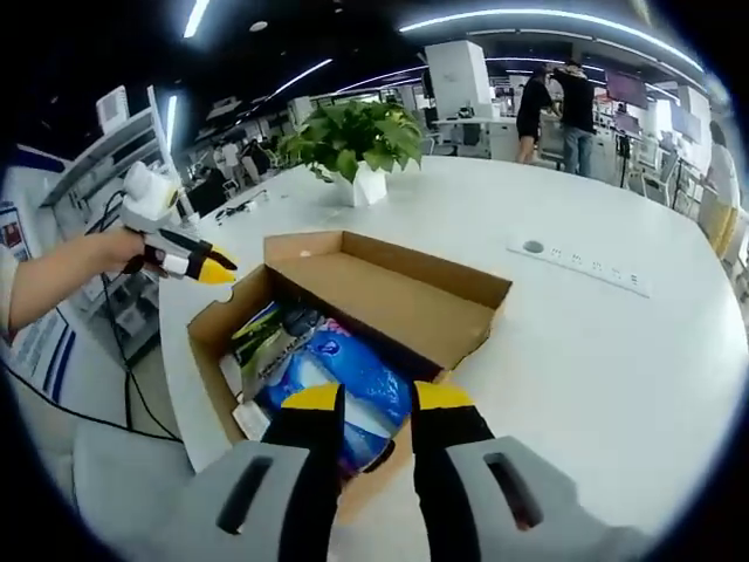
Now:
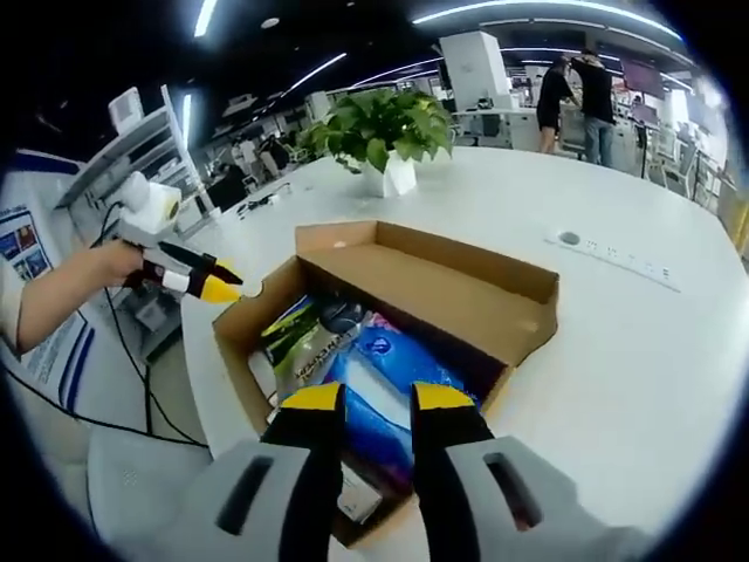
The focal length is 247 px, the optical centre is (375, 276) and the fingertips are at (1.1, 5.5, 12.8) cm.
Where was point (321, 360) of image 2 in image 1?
[280, 360]
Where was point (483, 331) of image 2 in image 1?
[427, 336]
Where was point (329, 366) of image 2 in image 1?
[286, 366]
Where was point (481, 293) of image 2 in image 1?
[435, 300]
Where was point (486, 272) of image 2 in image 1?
[442, 280]
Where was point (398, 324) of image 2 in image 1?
[349, 328]
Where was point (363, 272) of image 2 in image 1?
[324, 280]
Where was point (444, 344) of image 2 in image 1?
[388, 348]
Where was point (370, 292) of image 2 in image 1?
[326, 299]
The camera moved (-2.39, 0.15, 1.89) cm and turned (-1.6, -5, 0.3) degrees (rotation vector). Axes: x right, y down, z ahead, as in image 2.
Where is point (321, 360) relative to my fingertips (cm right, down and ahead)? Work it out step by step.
Same point in image 1: (280, 360)
Lens distortion: too large to triangulate
Estimated depth ≈ 20.4 cm
Right of the camera ≈ -4.7 cm
Down from the camera ≈ 7.3 cm
Offset = (right, down, depth) - fingertips = (-4.7, 7.3, 20.4) - (1.1, 5.5, 12.8) = (-5.8, 1.8, 7.6) cm
Would the fingertips close on that exact spot? no
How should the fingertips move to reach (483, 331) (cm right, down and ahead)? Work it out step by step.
Same point in image 1: (427, 336)
Lens distortion: too large to triangulate
Estimated depth ≈ 17.5 cm
Right of the camera ≈ 8.4 cm
Down from the camera ≈ 4.3 cm
Offset = (right, down, depth) - fingertips = (8.4, 4.3, 17.5) - (1.1, 5.5, 12.8) = (7.3, -1.2, 4.7) cm
Would the fingertips close on that exact spot? no
